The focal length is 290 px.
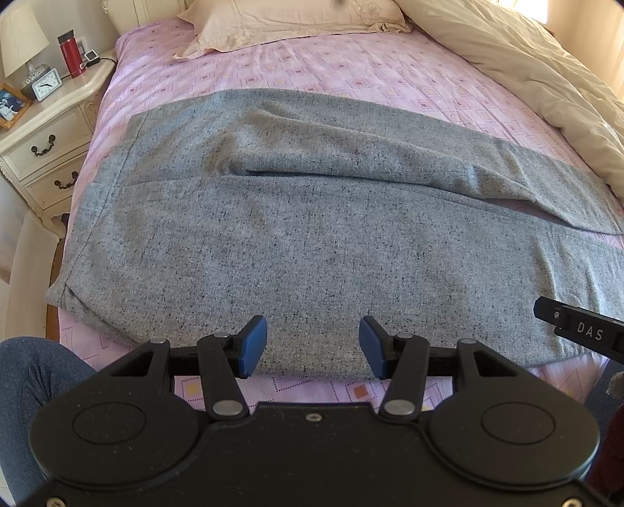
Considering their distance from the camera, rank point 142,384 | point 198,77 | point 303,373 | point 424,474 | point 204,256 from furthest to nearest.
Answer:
point 198,77, point 204,256, point 303,373, point 142,384, point 424,474

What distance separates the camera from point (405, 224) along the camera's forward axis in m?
0.263

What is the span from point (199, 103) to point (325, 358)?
0.353m

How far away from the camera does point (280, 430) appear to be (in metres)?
0.053

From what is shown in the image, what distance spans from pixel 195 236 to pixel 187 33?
2.574 ft

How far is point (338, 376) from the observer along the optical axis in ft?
0.654

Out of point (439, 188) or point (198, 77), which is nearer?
point (439, 188)

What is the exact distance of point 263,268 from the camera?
239 millimetres

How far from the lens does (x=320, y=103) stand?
13.73 inches

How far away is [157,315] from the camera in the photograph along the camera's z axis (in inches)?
8.29

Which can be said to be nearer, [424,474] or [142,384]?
[424,474]

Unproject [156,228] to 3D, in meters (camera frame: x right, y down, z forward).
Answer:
(-0.156, -0.026, 0.251)

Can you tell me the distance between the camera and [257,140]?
29.9cm

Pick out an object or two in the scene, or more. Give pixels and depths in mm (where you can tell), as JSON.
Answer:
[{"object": "cream nightstand", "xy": [42, 129]}, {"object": "grey flecked pants", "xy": [312, 218], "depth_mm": 264}, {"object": "lamp", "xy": [23, 42]}, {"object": "small clock", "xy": [45, 84]}, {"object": "red bottle", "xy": [70, 56]}, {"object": "pink patterned bedsheet", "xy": [312, 70], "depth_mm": 423}]

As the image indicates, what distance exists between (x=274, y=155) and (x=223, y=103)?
163 mm

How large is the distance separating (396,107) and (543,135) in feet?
1.049

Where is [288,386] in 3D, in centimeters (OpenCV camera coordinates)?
(-2.0, 9.8, 19.8)

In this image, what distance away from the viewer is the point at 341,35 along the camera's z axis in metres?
0.550
